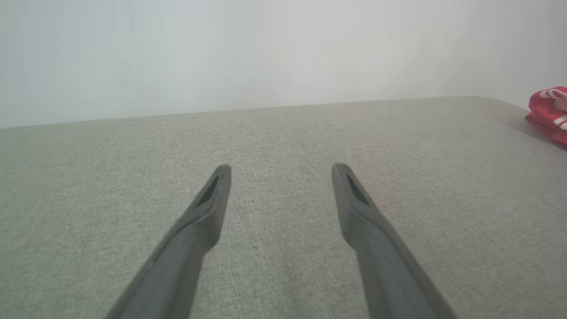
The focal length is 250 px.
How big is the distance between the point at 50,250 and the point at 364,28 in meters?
0.610

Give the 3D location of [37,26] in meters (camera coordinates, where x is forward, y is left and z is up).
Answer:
(0.359, 0.374, 0.203)

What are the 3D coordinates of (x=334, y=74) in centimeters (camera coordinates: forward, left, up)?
(57.5, -11.7, 19.3)

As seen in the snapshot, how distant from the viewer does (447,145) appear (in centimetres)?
29.3

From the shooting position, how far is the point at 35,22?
355 mm

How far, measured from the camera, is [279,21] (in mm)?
479

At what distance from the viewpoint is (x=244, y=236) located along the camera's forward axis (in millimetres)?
166

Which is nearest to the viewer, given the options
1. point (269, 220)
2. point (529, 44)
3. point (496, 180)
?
point (269, 220)

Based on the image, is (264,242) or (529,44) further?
(529,44)

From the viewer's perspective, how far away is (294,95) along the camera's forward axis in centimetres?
56.9

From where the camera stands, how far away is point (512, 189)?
23.4 centimetres

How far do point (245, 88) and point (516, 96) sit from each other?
0.952 meters

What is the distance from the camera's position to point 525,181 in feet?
0.813

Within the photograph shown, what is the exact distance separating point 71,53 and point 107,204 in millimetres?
365

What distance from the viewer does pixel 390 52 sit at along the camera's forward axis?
1.950 feet

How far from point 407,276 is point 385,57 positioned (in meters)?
0.636

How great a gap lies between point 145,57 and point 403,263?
19.78 inches

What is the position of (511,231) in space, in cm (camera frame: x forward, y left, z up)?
(19.2, -17.9, -5.7)

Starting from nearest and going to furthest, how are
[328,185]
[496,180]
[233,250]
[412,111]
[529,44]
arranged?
[233,250] → [328,185] → [496,180] → [412,111] → [529,44]

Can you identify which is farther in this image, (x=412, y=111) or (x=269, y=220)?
(x=412, y=111)

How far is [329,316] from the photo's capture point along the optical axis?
13.2 cm

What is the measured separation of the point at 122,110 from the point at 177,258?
0.495 m

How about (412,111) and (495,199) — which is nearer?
(495,199)
